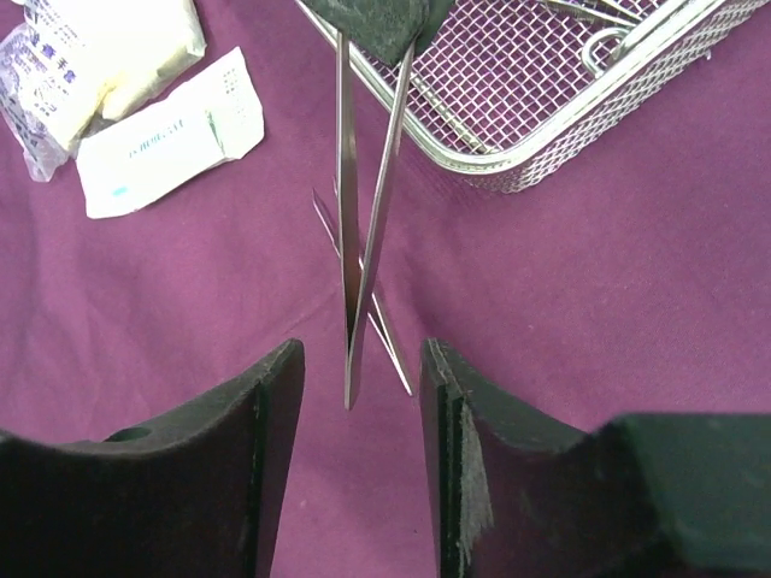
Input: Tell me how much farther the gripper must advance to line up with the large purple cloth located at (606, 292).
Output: approximately 4cm
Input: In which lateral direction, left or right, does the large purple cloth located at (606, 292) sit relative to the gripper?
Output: right
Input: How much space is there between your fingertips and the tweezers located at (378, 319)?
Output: approximately 8cm
